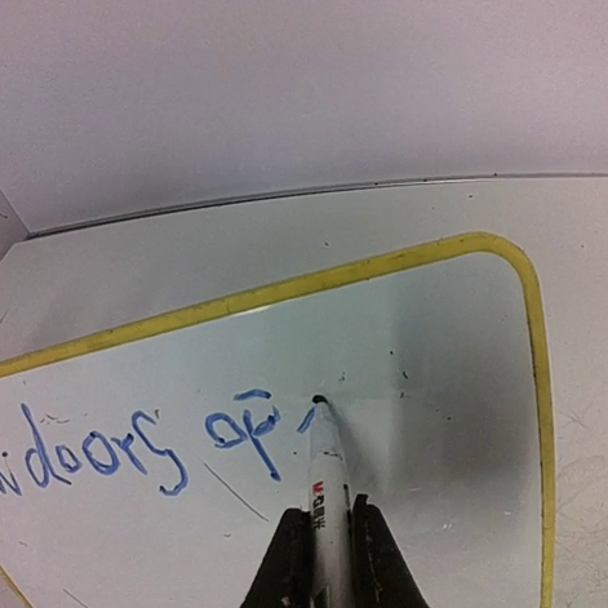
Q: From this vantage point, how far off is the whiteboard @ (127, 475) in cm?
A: 15.6
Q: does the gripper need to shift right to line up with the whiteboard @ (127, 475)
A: no
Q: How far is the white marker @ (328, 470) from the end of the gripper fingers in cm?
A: 1.7
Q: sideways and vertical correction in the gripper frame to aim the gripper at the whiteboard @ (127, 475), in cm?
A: left by 8.2 and down by 4.2
